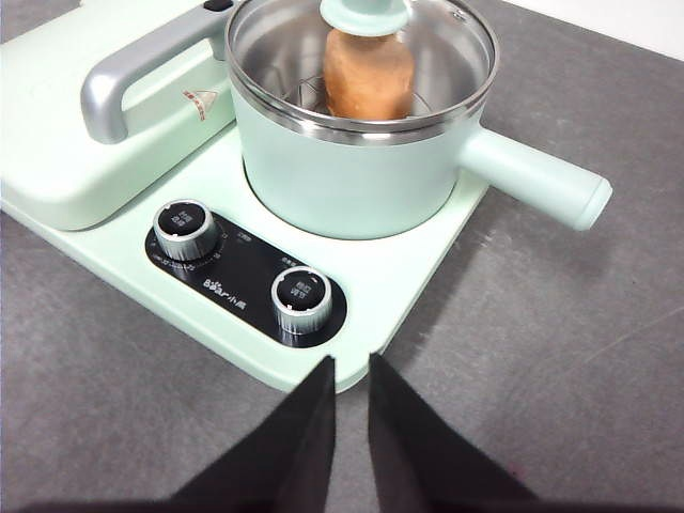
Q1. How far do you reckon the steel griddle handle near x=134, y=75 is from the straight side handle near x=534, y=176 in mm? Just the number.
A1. 238

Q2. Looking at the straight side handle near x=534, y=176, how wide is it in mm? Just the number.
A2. 28

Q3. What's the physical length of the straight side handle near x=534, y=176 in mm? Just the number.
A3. 81

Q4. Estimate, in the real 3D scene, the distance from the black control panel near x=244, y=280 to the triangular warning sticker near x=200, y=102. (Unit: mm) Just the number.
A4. 135

